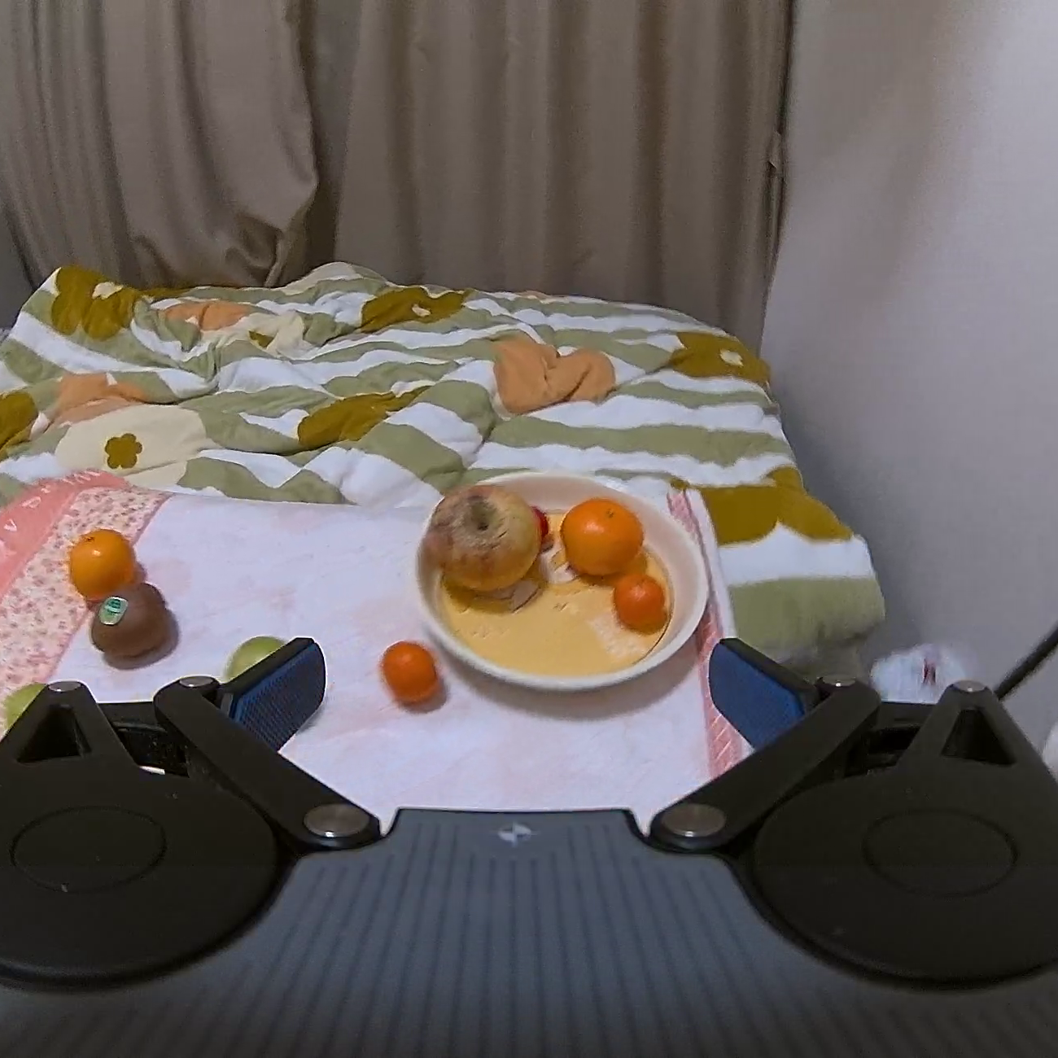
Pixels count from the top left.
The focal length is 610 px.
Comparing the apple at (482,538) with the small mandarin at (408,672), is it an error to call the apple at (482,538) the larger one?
no
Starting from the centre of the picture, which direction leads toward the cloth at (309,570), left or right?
left
